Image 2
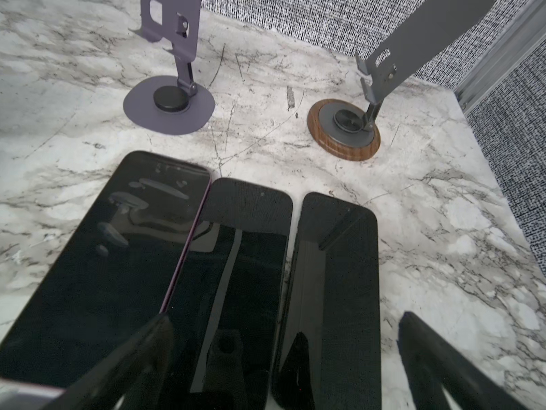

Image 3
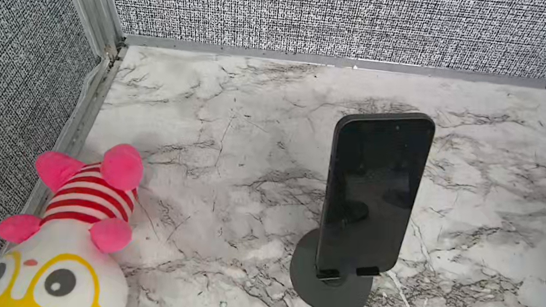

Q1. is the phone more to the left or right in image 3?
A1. right

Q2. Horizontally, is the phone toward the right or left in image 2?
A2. left

